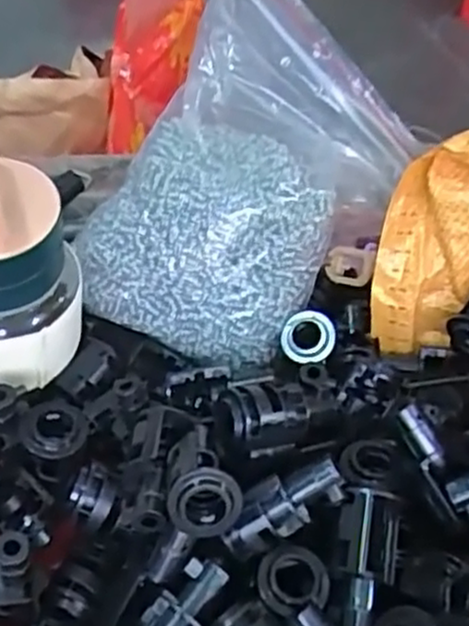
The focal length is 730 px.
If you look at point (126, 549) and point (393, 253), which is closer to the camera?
point (126, 549)

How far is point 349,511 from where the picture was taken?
0.285 m

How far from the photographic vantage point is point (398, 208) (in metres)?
0.360

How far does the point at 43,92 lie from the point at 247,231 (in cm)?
36.7

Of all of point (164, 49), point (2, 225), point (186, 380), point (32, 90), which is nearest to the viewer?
point (2, 225)

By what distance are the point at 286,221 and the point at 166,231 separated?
0.059 metres

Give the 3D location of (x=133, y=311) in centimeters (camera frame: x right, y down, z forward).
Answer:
(-5.2, -0.1, 37.4)

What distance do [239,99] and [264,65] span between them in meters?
0.025

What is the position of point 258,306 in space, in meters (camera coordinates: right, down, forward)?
(0.012, -0.004, 0.362)

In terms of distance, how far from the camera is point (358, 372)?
33.6 cm

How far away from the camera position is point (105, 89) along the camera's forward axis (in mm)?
668

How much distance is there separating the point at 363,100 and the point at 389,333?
0.405 ft

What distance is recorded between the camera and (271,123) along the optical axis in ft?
1.334

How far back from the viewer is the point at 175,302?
362mm

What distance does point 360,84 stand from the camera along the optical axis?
1.228ft

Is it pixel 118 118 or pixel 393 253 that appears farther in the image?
pixel 118 118

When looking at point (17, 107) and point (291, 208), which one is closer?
point (291, 208)

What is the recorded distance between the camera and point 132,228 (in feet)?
1.181

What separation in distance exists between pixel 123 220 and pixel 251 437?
13.3 cm

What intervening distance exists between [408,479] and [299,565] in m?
0.055

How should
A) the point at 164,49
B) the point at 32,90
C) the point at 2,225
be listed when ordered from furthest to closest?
the point at 164,49
the point at 32,90
the point at 2,225

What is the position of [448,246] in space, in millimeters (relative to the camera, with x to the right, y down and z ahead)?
(101, -32, 350)

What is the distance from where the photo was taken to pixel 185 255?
35.2 centimetres
